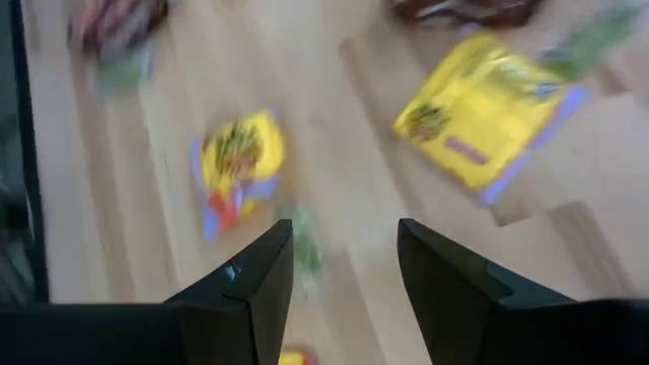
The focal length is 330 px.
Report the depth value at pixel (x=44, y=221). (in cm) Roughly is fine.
I'd estimate 31 cm.
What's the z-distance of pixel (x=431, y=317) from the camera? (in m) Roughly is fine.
0.09 m.
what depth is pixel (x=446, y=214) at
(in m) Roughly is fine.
Approximately 0.19 m.
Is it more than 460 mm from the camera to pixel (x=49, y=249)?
no
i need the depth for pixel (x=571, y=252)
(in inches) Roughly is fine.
Looks like 7 in.
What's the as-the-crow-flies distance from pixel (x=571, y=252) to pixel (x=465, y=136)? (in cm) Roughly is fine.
Roughly 8 cm in a straight line.
